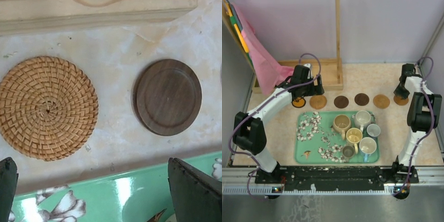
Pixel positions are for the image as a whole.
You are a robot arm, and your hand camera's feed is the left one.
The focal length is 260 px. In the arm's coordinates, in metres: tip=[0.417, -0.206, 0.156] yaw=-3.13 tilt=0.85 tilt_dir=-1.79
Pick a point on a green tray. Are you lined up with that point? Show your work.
Green tray: at (94, 211)
Spot straight below the gripper: (62, 144)
Gap right in the picture: about 0.038 m
Gap up in the picture: about -0.079 m
Picture right, in the arm's axes = (cos(yaw), sin(yaw)) = (cos(-3.13), sin(-3.13)) = (-1.000, -0.012)
Picture up, in the arm's axes = (-sin(yaw), cos(yaw)) = (0.012, -1.000)
Move = gap right * picture right + gap up * picture up = 0.038 * (-1.000, -0.012) + (-0.079) * (0.012, -1.000) = (-0.039, 0.079) m
Target = tip + move = (0.417, -0.206) + (-0.039, 0.079) = (0.378, -0.127) m
Length of the move = sqrt((-0.039)^2 + 0.079^2) = 0.088 m
Lined up (within 0.02 m)? 0.088 >= 0.02, so no
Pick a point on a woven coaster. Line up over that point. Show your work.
Woven coaster: at (46, 108)
Spot straight below the gripper: (62, 144)
Gap right in the picture: about -0.016 m
Gap up in the picture: about 0.038 m
Picture right, in the arm's axes = (cos(yaw), sin(yaw)) = (cos(-3.13), sin(-3.13)) = (-1.000, -0.012)
Picture up, in the arm's axes = (-sin(yaw), cos(yaw)) = (0.012, -1.000)
Move = gap right * picture right + gap up * picture up = -0.016 * (-1.000, -0.012) + 0.038 * (0.012, -1.000) = (0.016, -0.038) m
Target = tip + move = (0.417, -0.206) + (0.016, -0.038) = (0.433, -0.244) m
Length of the move = sqrt(0.016^2 + (-0.038)^2) = 0.041 m
Lined up before moving (within 0.02 m)? 0.041 >= 0.02, so no
